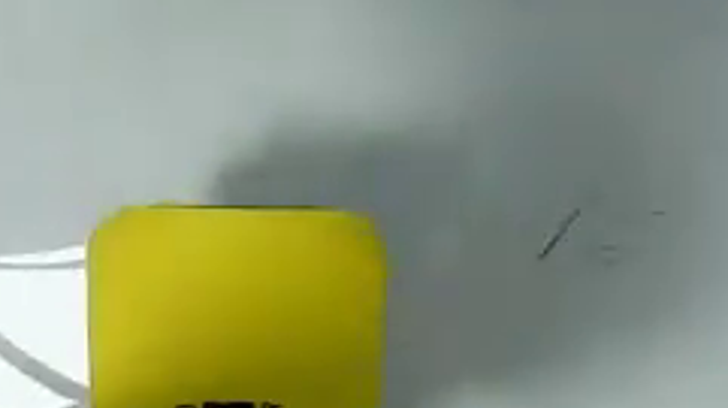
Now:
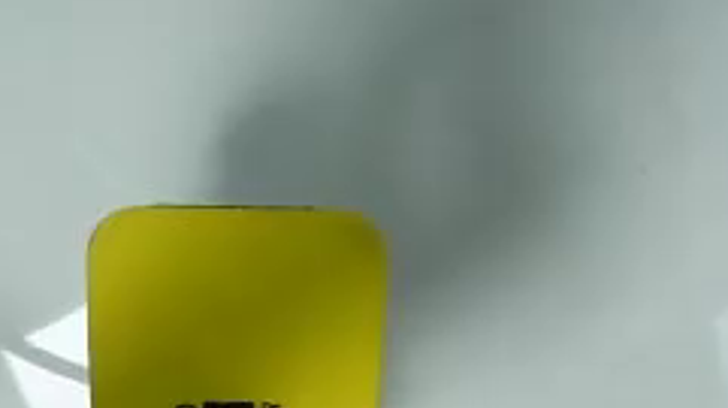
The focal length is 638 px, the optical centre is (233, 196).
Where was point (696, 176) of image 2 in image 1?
out of view
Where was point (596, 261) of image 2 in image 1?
out of view
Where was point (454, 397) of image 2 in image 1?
out of view
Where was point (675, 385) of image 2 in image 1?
out of view
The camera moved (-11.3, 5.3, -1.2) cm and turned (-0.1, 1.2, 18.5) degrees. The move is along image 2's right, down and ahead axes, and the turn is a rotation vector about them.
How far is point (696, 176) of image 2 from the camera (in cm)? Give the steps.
Match in image 1: out of view, so can't triangulate
Depth by eye ≈ 17.0 cm
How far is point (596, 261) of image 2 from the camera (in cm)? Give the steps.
Match in image 1: out of view, so can't triangulate
Depth by eye ≈ 17.3 cm
